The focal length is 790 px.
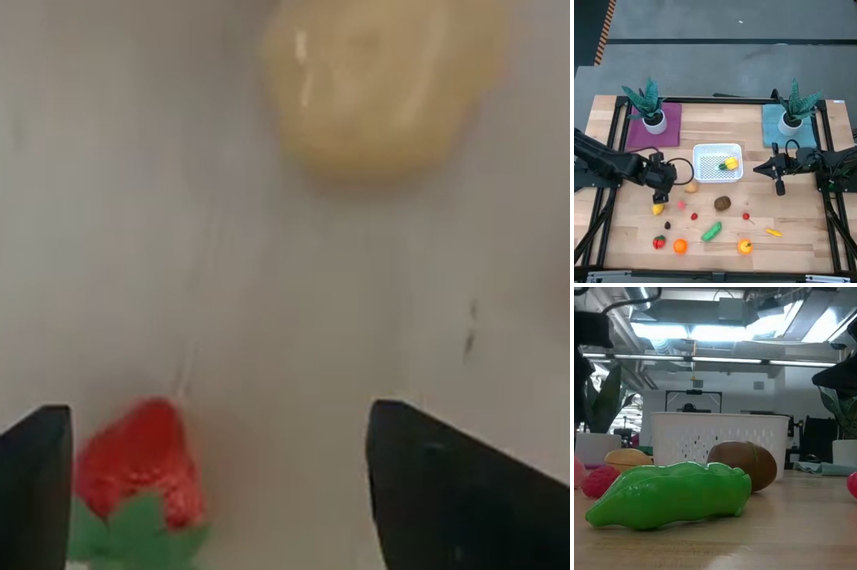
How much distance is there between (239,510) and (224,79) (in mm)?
93

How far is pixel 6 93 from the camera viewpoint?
173mm

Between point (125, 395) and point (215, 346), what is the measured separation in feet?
0.073

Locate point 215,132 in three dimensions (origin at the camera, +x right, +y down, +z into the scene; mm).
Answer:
(-16, -33, 173)

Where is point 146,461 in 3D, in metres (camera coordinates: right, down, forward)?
(-0.027, 0.034, 0.151)

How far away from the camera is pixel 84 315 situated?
169mm

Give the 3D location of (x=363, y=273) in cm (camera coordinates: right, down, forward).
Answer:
(1.5, -0.2, 17.1)

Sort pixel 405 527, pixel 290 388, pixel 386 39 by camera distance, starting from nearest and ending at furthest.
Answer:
pixel 405 527 → pixel 386 39 → pixel 290 388

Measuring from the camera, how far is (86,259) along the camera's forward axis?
17.0cm

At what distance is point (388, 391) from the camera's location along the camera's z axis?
0.555ft

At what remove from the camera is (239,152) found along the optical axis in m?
0.173

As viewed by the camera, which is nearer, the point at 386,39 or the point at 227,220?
the point at 386,39

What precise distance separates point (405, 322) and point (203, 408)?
46 mm

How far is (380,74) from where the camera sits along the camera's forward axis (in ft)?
0.484

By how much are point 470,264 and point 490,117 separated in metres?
0.030

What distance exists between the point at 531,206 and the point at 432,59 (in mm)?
42

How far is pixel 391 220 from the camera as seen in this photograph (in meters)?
0.172

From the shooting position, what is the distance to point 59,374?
16.8cm

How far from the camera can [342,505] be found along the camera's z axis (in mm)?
167

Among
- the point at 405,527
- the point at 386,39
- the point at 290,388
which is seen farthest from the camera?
the point at 290,388

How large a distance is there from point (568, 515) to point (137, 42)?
136 mm

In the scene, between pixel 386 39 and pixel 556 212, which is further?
pixel 556 212

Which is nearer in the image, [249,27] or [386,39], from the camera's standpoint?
[386,39]
